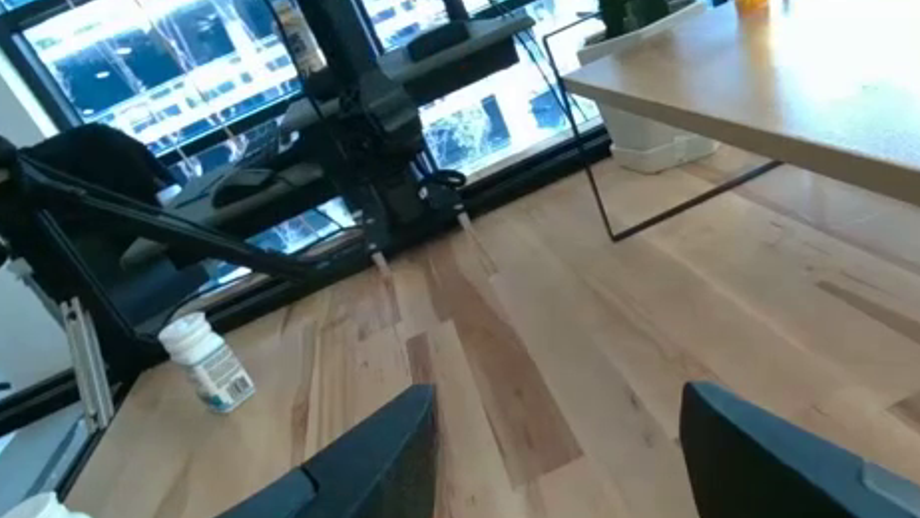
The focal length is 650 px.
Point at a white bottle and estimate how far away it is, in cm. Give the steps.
Pixel: (198, 347)
Edges: (175, 319), (238, 404)
Apparent size = sqrt((238 - 175)^2 + (404 - 319)^2) = 106 px
Real size: about 9.1 cm
Depth = focal length * real size / apparent size = 650 * 9.1 / 106 = 55.8 cm
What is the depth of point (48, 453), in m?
0.641
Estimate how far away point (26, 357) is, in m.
2.621
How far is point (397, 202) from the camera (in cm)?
72.5
